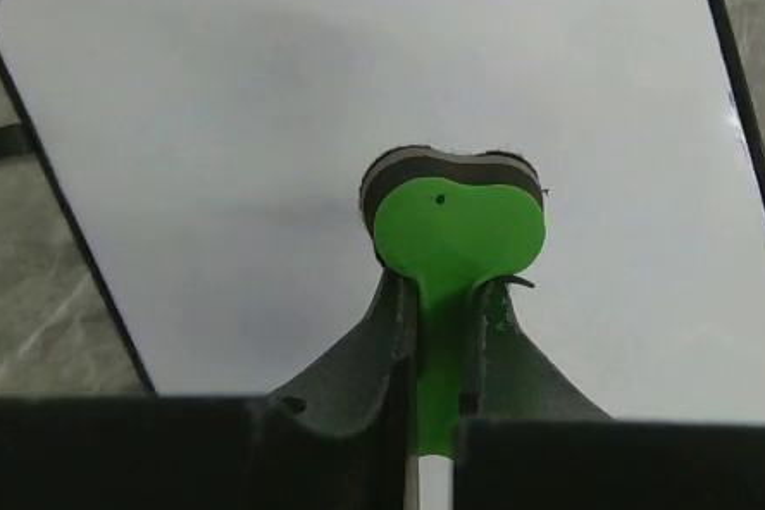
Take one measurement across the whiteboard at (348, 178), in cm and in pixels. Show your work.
True span ≈ 29.9 cm
Opposite edges: (86, 251), (739, 72)
Apparent span = sqrt((739 - 86)^2 + (251 - 72)^2) = 677 px
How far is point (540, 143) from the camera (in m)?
0.27
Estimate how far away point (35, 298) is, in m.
0.32
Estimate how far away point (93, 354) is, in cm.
33.2
